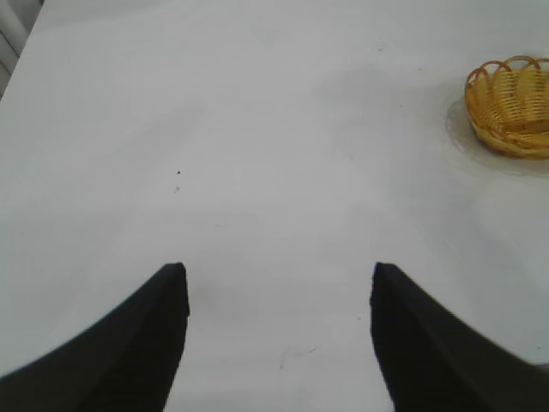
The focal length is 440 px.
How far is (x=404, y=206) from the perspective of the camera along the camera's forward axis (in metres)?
0.403

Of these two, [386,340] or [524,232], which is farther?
[524,232]

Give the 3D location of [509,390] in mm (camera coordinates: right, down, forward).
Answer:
(34, 29, 66)

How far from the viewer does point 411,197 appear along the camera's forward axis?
0.408 metres

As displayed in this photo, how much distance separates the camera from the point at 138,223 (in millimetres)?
397

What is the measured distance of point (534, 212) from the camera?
0.397m

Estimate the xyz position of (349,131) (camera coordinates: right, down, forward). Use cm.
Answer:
(7.2, -6.5, 45.9)

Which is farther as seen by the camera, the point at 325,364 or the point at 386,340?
the point at 325,364

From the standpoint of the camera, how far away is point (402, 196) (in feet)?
1.342

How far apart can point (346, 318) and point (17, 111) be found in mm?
407

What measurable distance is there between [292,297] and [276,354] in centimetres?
4.6

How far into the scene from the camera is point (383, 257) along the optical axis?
37.2 centimetres

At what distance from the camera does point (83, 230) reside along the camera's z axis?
39.4 cm

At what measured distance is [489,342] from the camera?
0.272ft

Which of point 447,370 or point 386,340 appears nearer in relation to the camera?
point 447,370

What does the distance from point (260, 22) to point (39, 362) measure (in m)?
0.558

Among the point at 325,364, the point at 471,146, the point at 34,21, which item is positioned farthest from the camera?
the point at 34,21

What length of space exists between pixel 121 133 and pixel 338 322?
291mm

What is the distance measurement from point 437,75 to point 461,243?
8.76 inches

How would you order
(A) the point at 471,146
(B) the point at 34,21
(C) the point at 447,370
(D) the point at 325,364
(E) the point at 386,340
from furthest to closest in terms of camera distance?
(B) the point at 34,21
(A) the point at 471,146
(D) the point at 325,364
(E) the point at 386,340
(C) the point at 447,370

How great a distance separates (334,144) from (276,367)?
22.4 centimetres

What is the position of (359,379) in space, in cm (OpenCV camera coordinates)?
(5.7, 13.2, 31.7)

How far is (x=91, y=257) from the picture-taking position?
0.379m
